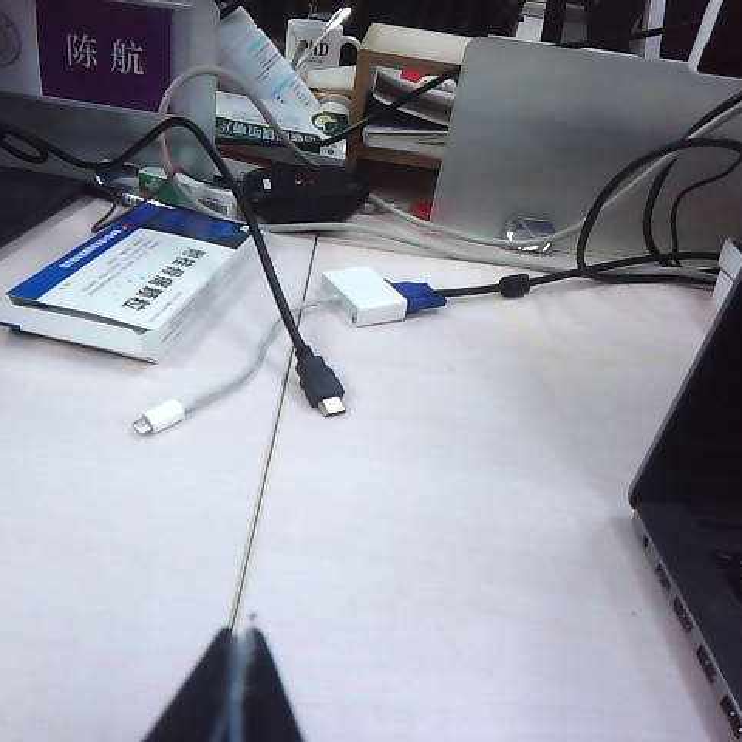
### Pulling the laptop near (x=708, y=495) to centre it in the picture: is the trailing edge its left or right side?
right

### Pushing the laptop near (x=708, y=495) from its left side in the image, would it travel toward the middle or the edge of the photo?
the edge

